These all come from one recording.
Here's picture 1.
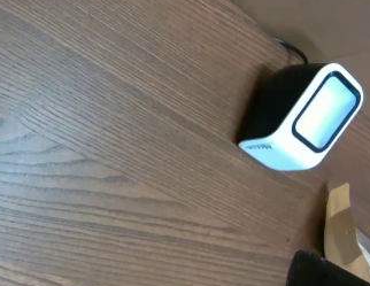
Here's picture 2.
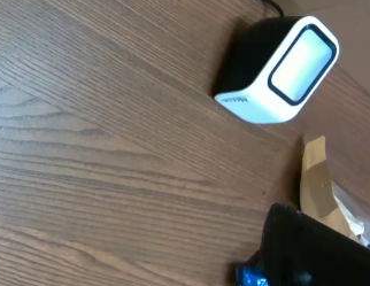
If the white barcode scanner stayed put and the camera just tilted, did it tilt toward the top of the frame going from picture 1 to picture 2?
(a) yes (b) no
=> b
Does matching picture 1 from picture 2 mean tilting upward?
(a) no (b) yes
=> b
